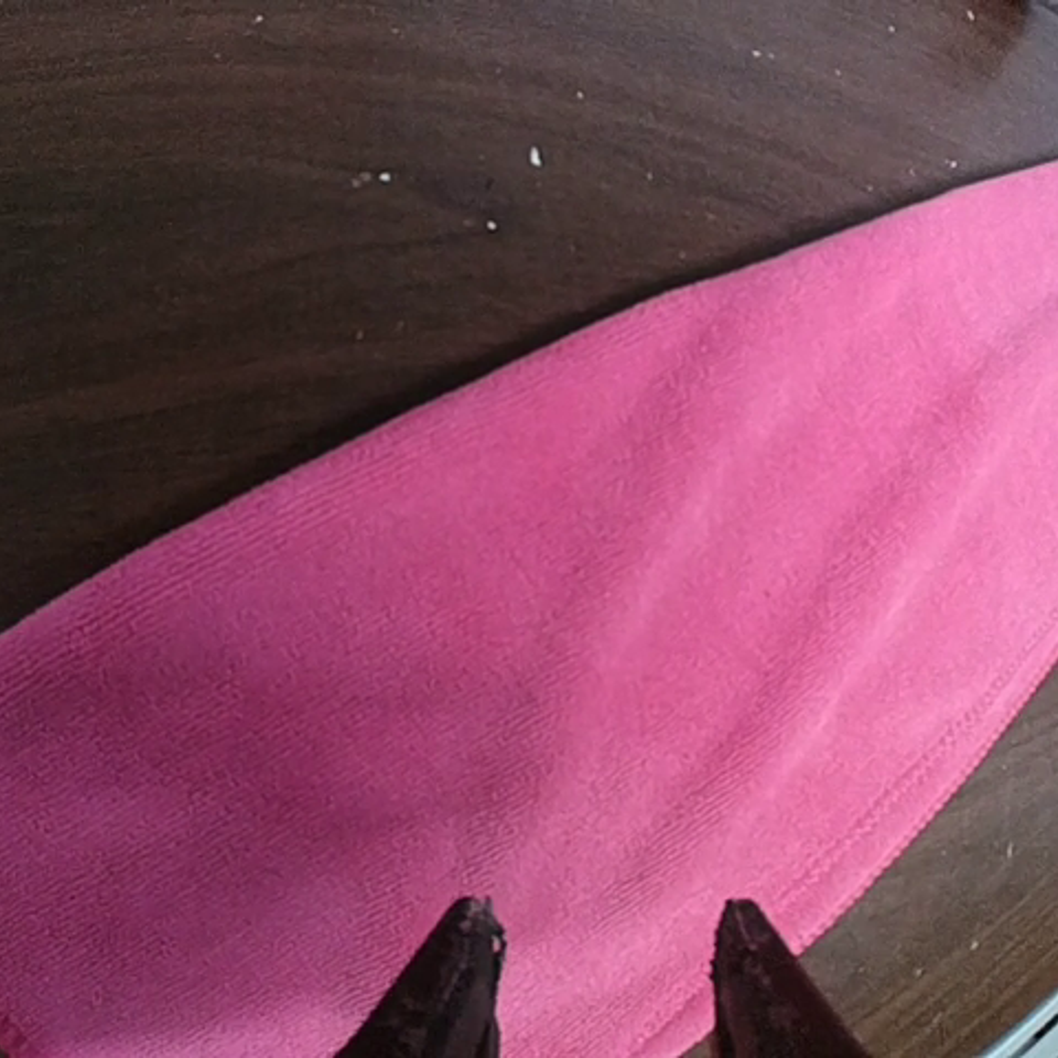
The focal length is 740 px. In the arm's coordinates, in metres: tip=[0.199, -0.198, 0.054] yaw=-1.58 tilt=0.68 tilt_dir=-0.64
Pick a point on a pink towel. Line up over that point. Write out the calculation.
Pink towel: pixel (649, 629)
Going straight down, the gripper lands at: (505, 852)
Gap right in the image ≈ 0.031 m
Gap up in the image ≈ 0.043 m
Image right, in the arm's axes = (cos(yaw), sin(yaw)) = (cos(-1.58), sin(-1.58)) = (-0.009, -1.000)
Image up, in the arm's axes = (-sin(yaw), cos(yaw)) = (1.000, -0.009)
Move = gap right * image right + gap up * image up = 0.031 * (-0.009, -1.000) + 0.043 * (1.000, -0.009) = (0.043, -0.031) m
New position = tip + move = (0.199, -0.198) + (0.043, -0.031) = (0.242, -0.229) m
Length of the move = sqrt(0.043^2 + (-0.031)^2) = 0.053 m
Lined up before moving (within 0.02 m)? 0.053 >= 0.02, so no
